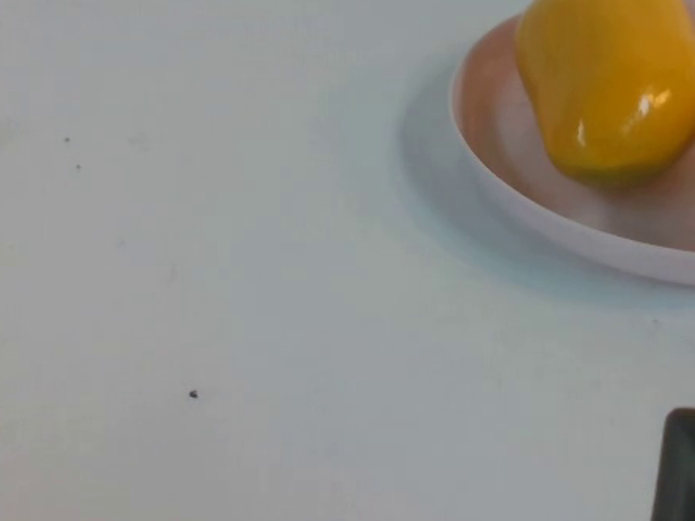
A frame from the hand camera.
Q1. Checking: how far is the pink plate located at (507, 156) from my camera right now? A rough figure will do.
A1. 0.35 metres.

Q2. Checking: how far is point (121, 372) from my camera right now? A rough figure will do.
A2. 0.29 metres.

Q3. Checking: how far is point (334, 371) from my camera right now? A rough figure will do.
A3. 0.29 metres.

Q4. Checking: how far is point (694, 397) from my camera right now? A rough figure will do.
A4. 0.27 metres.

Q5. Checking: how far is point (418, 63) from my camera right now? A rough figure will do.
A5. 0.42 metres.

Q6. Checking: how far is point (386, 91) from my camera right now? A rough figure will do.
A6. 0.40 metres.

